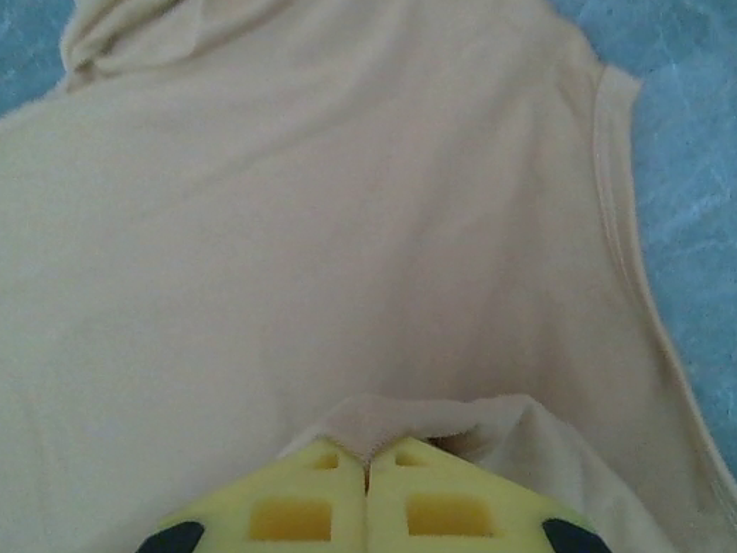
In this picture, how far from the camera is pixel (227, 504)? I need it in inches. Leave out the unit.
2.8
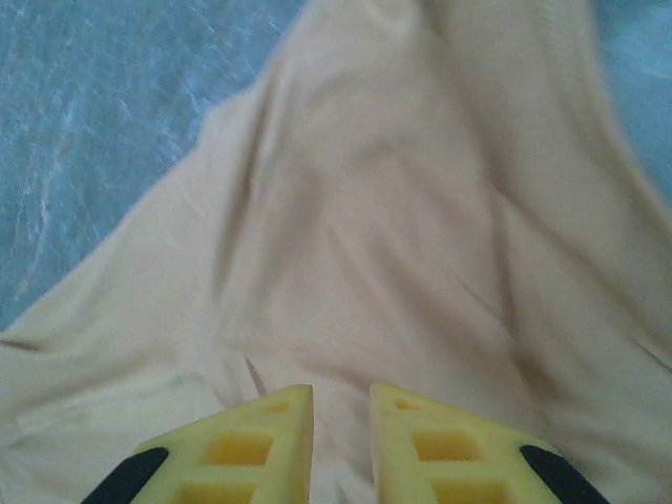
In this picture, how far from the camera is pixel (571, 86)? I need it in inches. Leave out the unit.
5.2
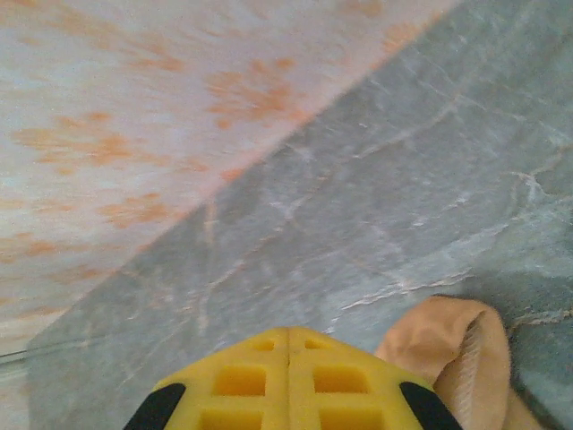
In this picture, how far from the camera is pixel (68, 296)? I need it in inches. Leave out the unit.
16.0
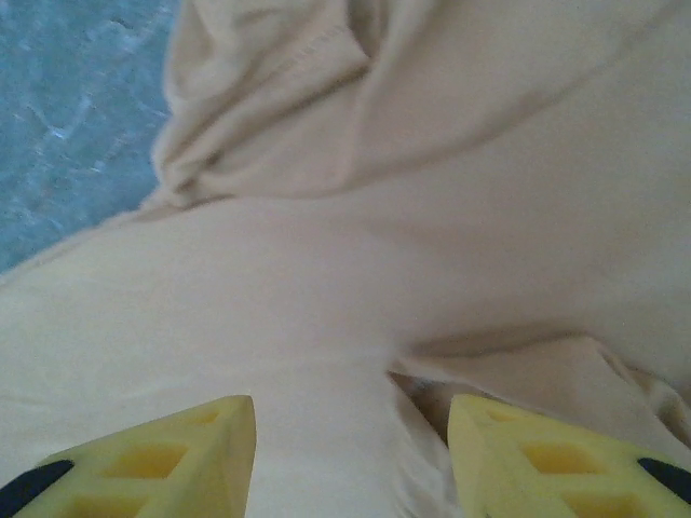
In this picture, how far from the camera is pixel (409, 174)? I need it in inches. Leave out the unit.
4.8
